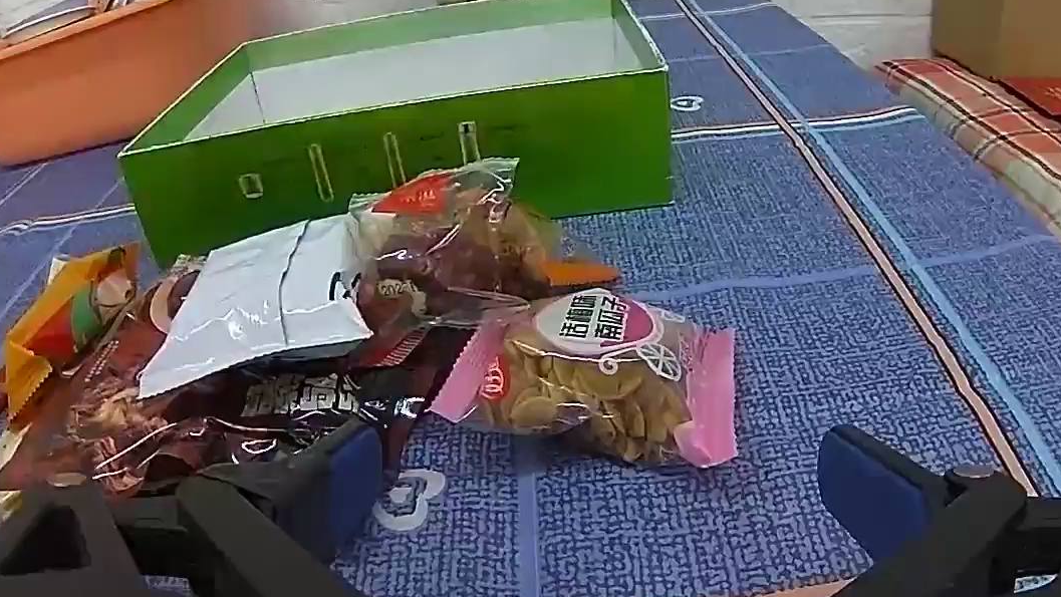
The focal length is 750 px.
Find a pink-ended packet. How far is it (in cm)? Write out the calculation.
Pixel: (625, 374)
Opposite edges: (468, 341), (732, 402)
Size in the image = √((732 − 468)² + (402 − 341)²) = 271 px
Physical size ≈ 8.3 cm
Depth = focal length × physical size ÷ size in the image = 750 × 8.3 ÷ 271 = 23.0 cm
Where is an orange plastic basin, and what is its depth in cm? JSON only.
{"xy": [95, 80], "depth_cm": 51.8}
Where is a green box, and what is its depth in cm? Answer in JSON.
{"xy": [480, 66], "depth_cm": 52.6}
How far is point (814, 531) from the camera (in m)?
0.198
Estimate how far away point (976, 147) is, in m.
0.613
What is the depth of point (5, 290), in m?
0.356
